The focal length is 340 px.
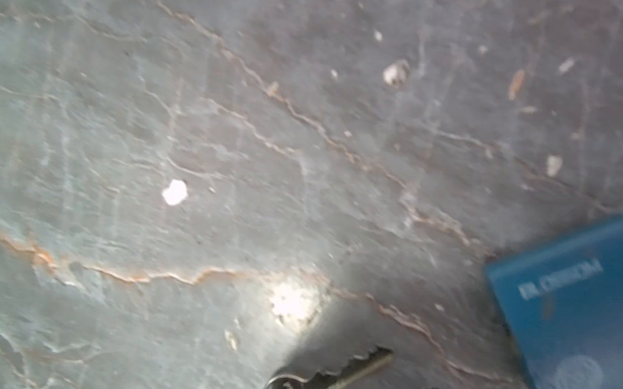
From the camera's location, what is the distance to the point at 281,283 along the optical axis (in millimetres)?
102

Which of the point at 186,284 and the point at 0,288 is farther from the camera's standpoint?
the point at 0,288

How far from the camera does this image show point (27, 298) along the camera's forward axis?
12.8 centimetres

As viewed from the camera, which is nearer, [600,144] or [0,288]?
[600,144]

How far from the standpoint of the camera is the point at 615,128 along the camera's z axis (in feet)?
0.25

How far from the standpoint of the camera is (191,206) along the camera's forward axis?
11.0 cm

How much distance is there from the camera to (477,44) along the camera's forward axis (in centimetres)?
8.6

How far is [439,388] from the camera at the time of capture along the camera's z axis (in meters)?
0.09

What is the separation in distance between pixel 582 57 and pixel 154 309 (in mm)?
138

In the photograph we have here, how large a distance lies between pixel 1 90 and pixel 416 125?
13.5cm

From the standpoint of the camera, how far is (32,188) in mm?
126

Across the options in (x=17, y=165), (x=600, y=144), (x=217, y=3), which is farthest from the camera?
(x=17, y=165)

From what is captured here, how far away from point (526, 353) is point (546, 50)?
0.07 m

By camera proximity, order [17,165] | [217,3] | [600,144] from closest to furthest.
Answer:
[600,144], [217,3], [17,165]

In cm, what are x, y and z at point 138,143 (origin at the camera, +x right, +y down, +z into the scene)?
(-5.2, -1.4, 11.5)

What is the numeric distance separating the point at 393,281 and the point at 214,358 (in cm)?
6.1

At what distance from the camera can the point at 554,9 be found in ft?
0.27

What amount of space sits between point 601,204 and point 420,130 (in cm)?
4.9

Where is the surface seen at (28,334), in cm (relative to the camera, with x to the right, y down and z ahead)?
(-9.7, 4.6, 12.9)

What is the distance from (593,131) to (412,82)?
4.7 cm

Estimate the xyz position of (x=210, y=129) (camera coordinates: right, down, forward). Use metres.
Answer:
(-0.029, -0.017, 0.108)

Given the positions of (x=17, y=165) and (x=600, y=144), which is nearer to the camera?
(x=600, y=144)

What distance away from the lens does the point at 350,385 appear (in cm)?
9.7
